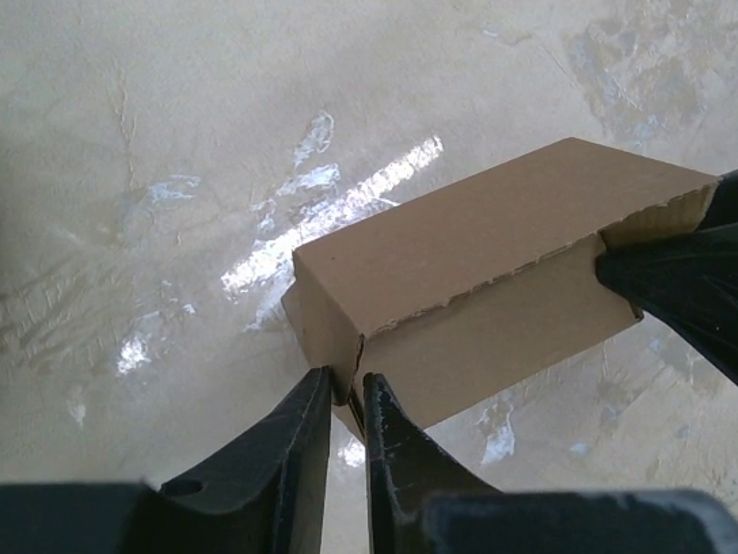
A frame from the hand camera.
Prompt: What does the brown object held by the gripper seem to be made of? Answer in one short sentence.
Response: It seems to be made of cardboard.

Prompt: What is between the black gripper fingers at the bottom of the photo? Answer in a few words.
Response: The edge of the brown box.

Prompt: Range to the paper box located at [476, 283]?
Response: The paper box located at [476, 283] sits about 13cm away.

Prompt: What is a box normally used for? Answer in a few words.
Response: Holding or packing things.

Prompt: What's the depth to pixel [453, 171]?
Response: Maybe 29cm.

